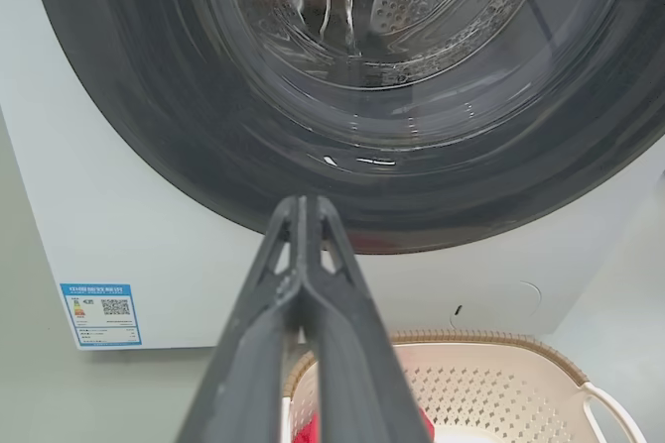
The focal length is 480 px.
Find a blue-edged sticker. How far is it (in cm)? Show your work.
Pixel: (96, 301)
Edges: (68, 315), (135, 315)
Apparent size = 135 - 68 = 67 px
True size: about 7.0 cm
Distance from the camera = focal length * true size / apparent size = 480 * 7.0 / 67 = 50.1 cm
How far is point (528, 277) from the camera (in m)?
0.54
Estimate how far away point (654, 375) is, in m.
0.67
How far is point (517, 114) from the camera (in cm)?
40.1
